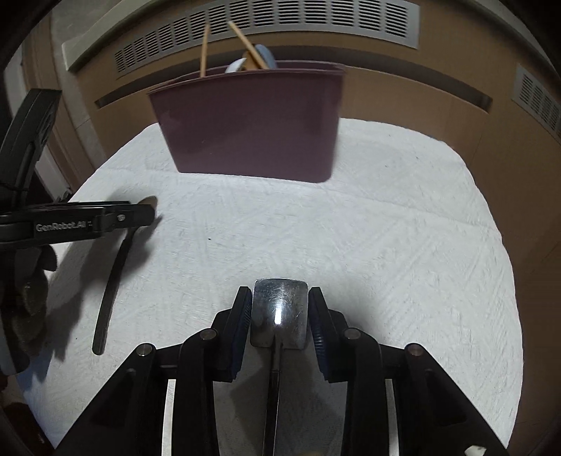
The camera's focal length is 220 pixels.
Question: Which is at less depth: the spot at pixel 289,412 or the spot at pixel 405,355? Reply in plain English.
Answer: The spot at pixel 405,355 is the nearer one.

Question: how far away is the spot at pixel 181,320 from the camera in this shot
No need to be exact. Reply in plain English.
Answer: I'd estimate 12 centimeters.

Question: What's the distance to the spot at pixel 457,199 from the camera position? No need to be exact. Reply in plain English.
Answer: The spot at pixel 457,199 sits about 17 centimeters away.

Question: The spot at pixel 385,210 or the spot at pixel 108,341, which one's closer? Reply in plain English.
Answer: The spot at pixel 108,341, by the look of it.

Question: The spot at pixel 457,290 is how far from the camera? No need to be exact. Reply in plain English.
Answer: About 12 centimeters.

